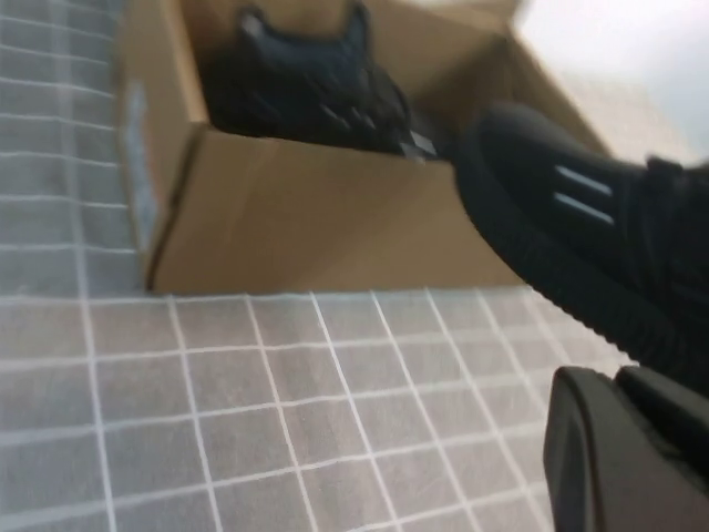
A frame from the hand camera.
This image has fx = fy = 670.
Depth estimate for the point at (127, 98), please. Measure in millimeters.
442
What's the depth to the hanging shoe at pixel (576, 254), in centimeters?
26.0
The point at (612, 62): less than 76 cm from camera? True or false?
False.
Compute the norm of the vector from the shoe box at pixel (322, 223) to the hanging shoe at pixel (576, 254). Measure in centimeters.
16.8
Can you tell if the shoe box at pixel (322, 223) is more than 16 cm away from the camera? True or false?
True.
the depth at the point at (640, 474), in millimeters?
78
